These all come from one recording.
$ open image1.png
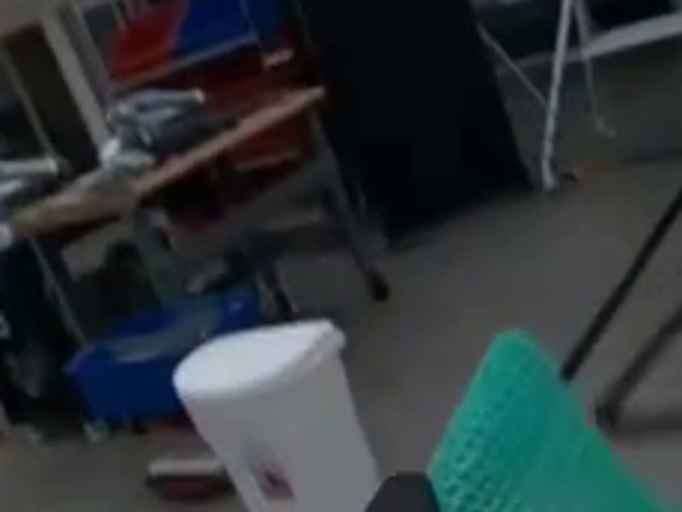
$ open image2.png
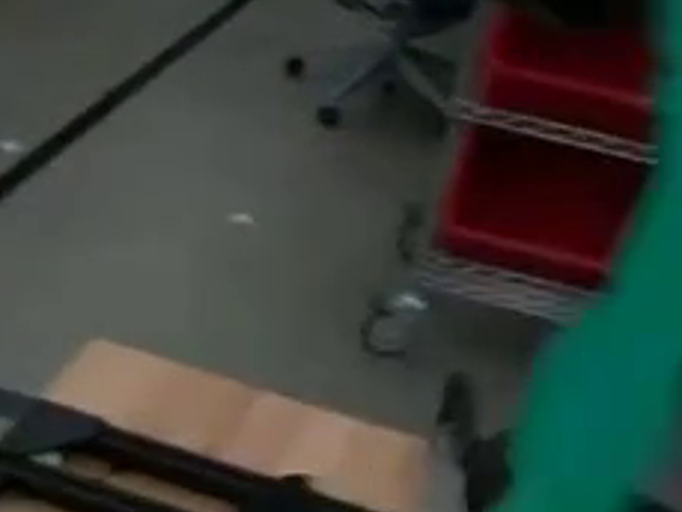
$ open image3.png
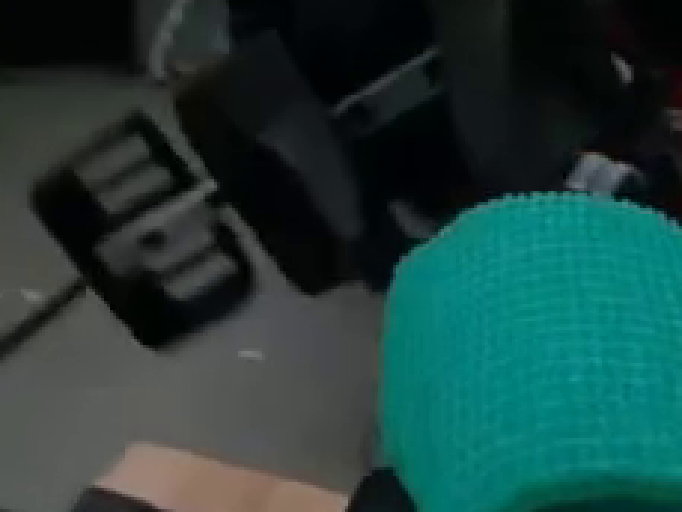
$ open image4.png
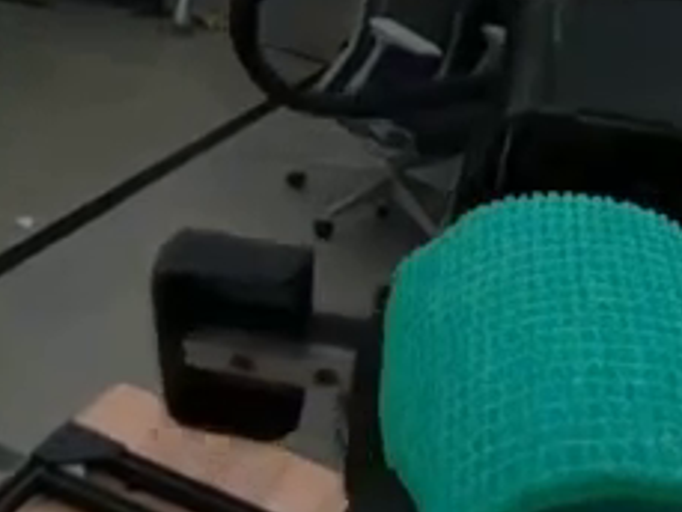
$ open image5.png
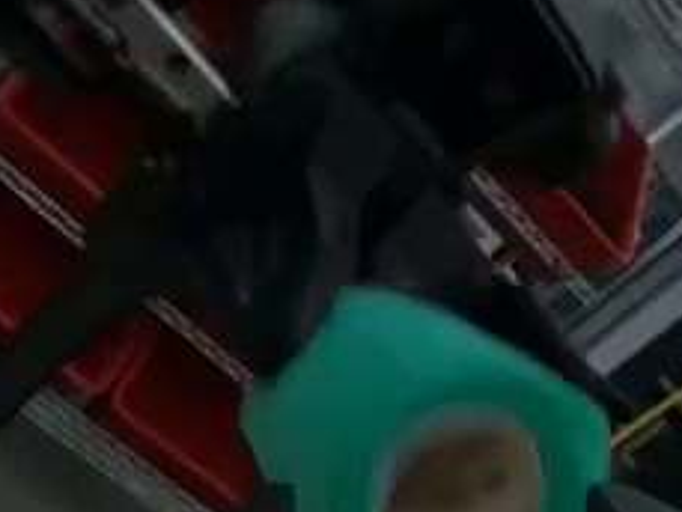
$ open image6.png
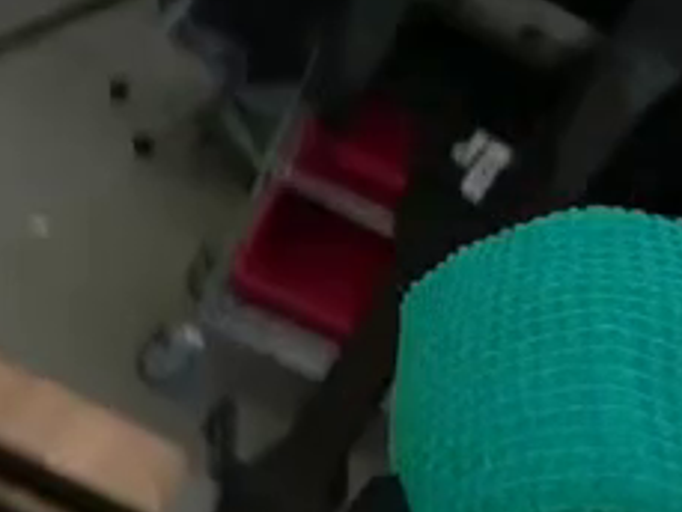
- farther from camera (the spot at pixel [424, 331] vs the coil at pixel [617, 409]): spot at pixel [424, 331]
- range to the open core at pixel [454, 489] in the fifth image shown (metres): 0.17
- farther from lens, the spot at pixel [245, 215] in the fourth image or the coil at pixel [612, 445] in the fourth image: spot at pixel [245, 215] in the fourth image
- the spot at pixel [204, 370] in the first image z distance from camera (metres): 2.54
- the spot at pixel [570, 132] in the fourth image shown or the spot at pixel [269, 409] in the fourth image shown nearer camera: spot at pixel [570, 132] in the fourth image shown
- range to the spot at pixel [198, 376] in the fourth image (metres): 0.23
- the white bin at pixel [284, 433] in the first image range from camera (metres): 2.39
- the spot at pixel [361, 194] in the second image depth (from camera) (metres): 2.75
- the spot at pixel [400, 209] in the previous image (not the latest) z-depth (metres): 0.25
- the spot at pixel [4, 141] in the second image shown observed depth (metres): 2.73
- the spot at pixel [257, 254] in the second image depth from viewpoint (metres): 2.43
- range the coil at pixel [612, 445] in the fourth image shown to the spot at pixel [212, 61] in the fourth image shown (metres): 4.70
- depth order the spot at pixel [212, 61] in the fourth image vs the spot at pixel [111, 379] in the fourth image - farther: spot at pixel [212, 61] in the fourth image
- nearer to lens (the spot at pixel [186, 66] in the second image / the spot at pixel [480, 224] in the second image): spot at pixel [480, 224] in the second image
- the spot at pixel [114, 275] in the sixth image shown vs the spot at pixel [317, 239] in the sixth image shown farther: spot at pixel [114, 275] in the sixth image shown
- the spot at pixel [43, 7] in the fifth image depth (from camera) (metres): 0.24
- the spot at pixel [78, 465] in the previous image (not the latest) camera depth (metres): 2.39
